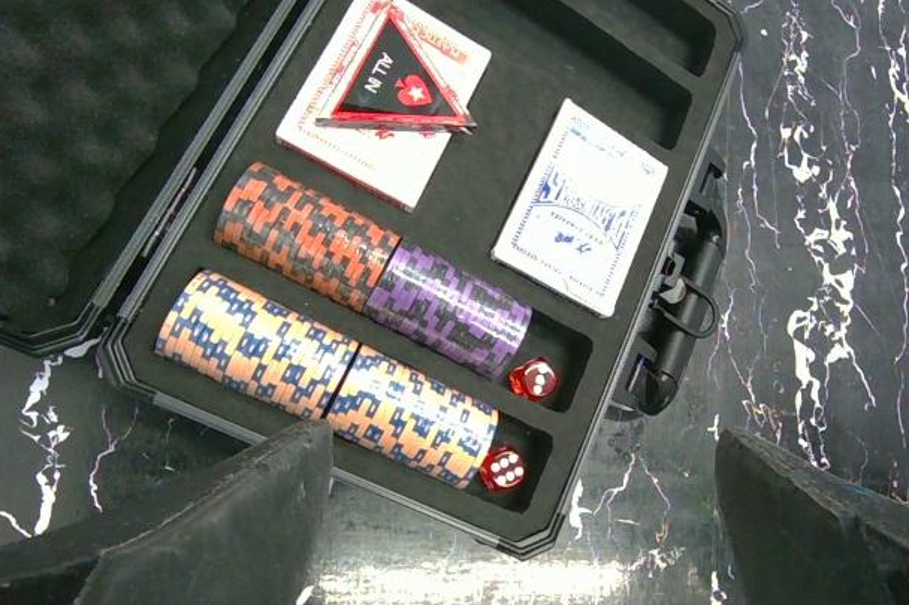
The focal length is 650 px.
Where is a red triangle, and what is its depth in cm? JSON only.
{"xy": [395, 93], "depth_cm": 28.6}
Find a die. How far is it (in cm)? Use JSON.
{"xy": [501, 466], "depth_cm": 30.3}
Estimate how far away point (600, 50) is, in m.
0.354
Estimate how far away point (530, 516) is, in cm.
30.1
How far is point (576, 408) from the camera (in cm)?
31.4
